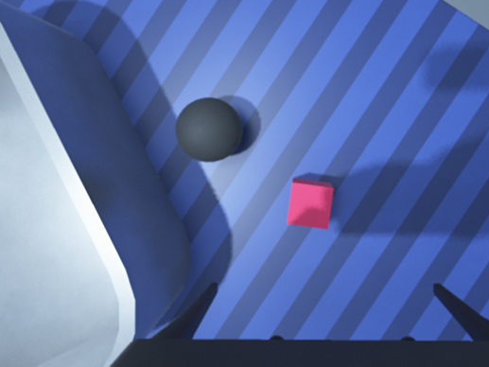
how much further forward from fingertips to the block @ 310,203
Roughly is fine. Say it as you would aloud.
six centimetres

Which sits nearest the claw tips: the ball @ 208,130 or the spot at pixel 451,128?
the ball @ 208,130

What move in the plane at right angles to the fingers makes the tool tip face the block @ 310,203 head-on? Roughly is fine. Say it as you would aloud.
left by one centimetre, up by three centimetres

